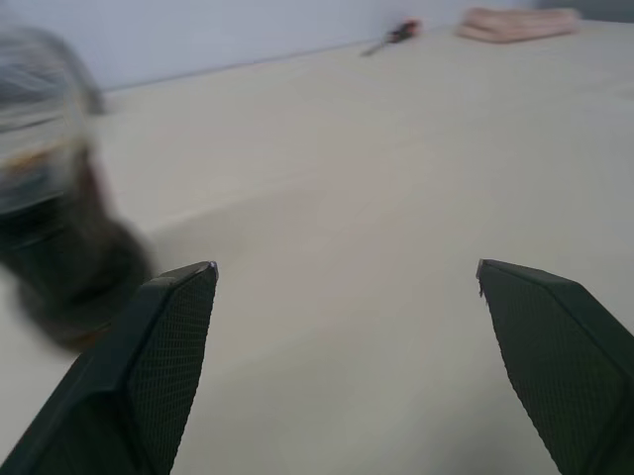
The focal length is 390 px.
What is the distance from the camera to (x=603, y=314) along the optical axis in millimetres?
67

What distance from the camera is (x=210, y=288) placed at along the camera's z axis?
9.8 centimetres

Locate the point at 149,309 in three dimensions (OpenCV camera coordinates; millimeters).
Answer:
(-30, 13, 69)

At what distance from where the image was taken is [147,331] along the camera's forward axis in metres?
0.064

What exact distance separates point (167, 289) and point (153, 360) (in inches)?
0.59

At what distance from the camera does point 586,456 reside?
0.063m

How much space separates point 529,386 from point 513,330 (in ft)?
0.039

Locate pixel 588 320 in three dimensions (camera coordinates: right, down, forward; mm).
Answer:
(46, 14, 66)

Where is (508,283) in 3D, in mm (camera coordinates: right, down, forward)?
(44, 10, 89)

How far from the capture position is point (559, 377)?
70 millimetres

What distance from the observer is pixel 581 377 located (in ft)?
0.212

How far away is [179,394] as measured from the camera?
0.074 metres

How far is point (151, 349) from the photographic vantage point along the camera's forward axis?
0.063 m

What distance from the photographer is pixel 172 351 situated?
0.237 ft

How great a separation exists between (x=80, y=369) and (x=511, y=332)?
0.275 feet
